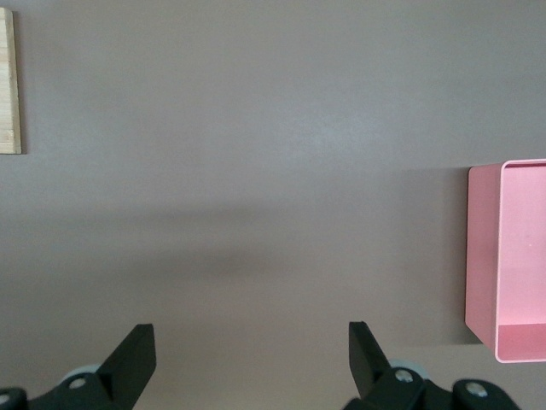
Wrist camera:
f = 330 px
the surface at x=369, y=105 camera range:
22.6 inches
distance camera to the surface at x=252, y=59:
22.3 inches
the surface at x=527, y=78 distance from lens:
22.3 inches
